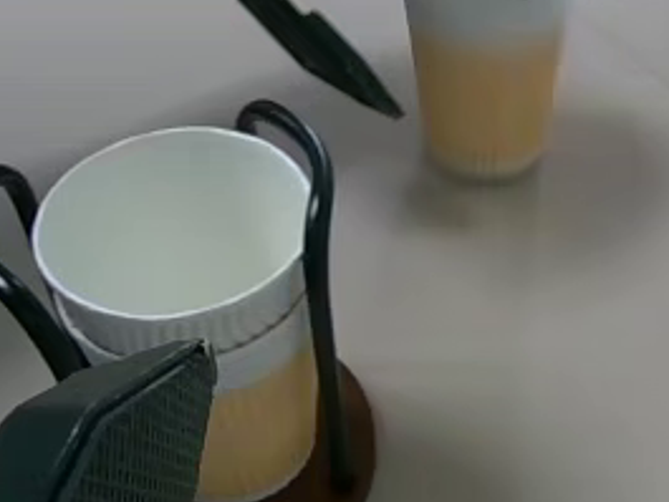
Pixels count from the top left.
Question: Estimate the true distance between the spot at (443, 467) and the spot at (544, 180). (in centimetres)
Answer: 15.4

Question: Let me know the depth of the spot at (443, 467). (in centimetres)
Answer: 33.2

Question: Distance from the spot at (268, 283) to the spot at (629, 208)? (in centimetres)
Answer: 22.3

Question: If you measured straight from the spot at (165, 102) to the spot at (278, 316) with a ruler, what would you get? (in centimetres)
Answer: 24.6

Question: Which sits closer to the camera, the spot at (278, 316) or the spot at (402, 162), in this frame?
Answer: spot at (278, 316)

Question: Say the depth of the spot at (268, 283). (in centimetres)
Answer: 24.7

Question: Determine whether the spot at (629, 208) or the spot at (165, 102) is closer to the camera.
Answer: spot at (629, 208)

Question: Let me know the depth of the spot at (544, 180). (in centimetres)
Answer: 43.1

